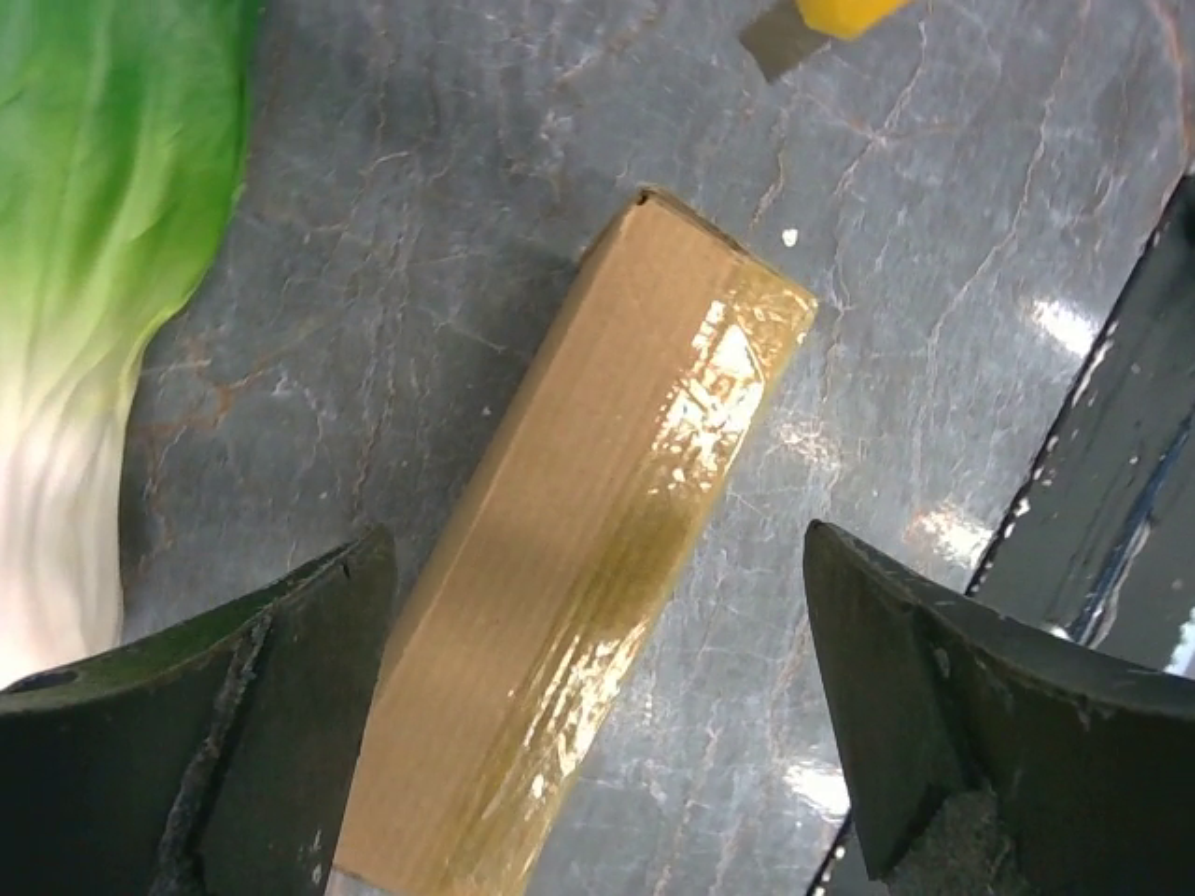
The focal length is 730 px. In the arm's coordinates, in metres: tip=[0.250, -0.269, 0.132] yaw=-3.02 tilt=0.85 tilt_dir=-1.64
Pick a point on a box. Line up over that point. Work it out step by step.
Box: pixel (546, 583)
Spot straight below the gripper: (573, 526)
Error right in the picture ≈ -0.007 m
Error up in the picture ≈ -0.014 m
Picture right, in the arm's axes = (cos(yaw), sin(yaw)) = (cos(-3.02), sin(-3.02)) = (-0.993, -0.121)
Picture up, in the arm's axes = (-sin(yaw), cos(yaw)) = (0.121, -0.993)
Move = error right × picture right + error up × picture up = -0.007 × (-0.993, -0.121) + (-0.014) × (0.121, -0.993) = (0.005, 0.015) m
Goal = tip + move = (0.250, -0.269) + (0.005, 0.015) = (0.255, -0.254) m
Distance to move = √(0.005² + 0.015²) = 0.016 m
Lined up before the move (within 0.02 m)? 0.016 < 0.02, so yes
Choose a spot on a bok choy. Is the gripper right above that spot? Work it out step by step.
Bok choy: pixel (122, 92)
Spot straight below the gripper: (573, 526)
Error right in the picture ≈ -0.105 m
Error up in the picture ≈ 0.106 m
Picture right, in the arm's axes = (cos(yaw), sin(yaw)) = (cos(-3.02), sin(-3.02)) = (-0.993, -0.121)
Picture up, in the arm's axes = (-sin(yaw), cos(yaw)) = (0.121, -0.993)
Move = error right × picture right + error up × picture up = -0.105 × (-0.993, -0.121) + 0.106 × (0.121, -0.993) = (0.117, -0.093) m
Goal = tip + move = (0.250, -0.269) + (0.117, -0.093) = (0.367, -0.362) m
Distance to move = √(0.117² + (-0.093)²) = 0.149 m
Lined up (within 0.02 m)? 0.149 ≥ 0.02, so no
